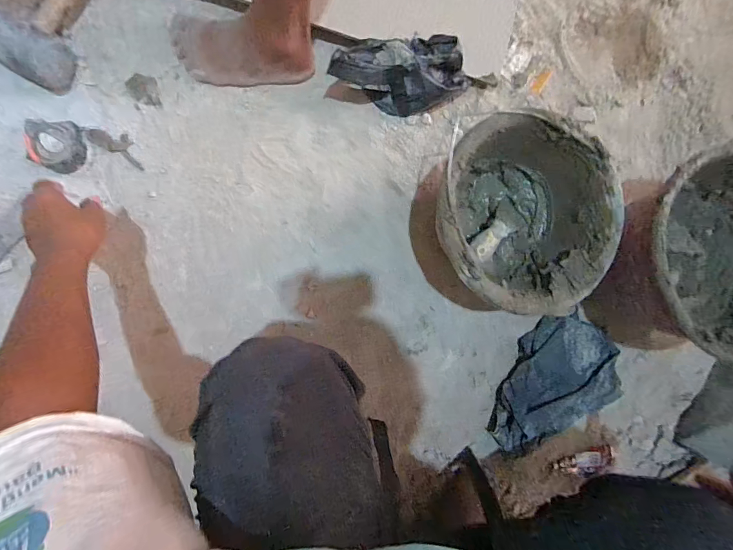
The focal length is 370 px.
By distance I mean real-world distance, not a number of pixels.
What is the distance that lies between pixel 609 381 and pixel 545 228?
287mm

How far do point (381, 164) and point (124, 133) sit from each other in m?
0.406

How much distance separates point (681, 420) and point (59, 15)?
1.223 metres

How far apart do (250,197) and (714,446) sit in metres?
0.914

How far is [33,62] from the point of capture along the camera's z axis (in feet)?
1.700

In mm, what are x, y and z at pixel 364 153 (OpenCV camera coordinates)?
(-3, -202, 625)

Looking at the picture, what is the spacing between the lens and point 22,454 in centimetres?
23.3

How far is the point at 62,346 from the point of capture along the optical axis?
1.078 ft

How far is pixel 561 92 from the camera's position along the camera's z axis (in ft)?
2.136

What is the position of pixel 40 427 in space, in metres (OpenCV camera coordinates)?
(-0.216, 0.101, 0.249)

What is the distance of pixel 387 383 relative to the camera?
644 millimetres

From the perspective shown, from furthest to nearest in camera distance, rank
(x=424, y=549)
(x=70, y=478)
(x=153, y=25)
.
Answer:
(x=153, y=25)
(x=424, y=549)
(x=70, y=478)

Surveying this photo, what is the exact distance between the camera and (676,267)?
556 mm

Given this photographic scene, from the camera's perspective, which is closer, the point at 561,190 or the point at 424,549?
the point at 424,549

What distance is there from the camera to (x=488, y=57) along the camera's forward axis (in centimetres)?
63.5

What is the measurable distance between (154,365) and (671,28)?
106.3 centimetres

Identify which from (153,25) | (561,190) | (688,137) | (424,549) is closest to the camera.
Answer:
(424,549)

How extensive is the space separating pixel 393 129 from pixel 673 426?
0.742 meters

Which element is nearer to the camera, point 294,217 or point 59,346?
point 59,346

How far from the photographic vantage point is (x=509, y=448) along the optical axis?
0.652m

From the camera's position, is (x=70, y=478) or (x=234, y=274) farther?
(x=234, y=274)

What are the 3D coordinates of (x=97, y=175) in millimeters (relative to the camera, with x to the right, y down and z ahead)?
(-418, -154, 583)

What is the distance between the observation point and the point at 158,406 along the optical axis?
1.940ft
